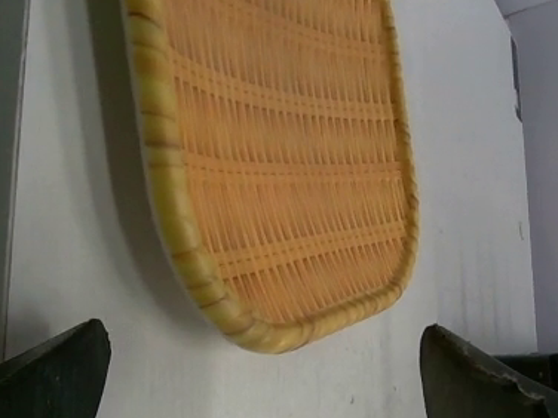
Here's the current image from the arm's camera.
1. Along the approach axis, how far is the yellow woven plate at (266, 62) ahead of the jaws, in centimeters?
13cm
